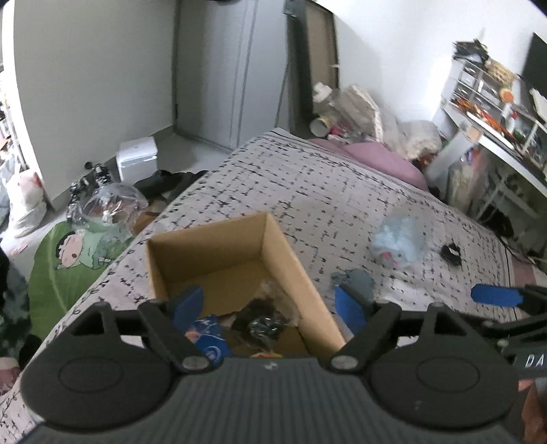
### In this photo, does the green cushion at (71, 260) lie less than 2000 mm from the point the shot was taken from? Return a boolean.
true

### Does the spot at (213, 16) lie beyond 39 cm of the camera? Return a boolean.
true

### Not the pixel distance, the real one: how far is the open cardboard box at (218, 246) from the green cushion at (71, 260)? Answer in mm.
868 mm

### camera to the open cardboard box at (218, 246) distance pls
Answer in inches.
12.6 in

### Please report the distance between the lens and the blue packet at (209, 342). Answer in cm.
25.9 cm

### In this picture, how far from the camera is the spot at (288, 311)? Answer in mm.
286 mm

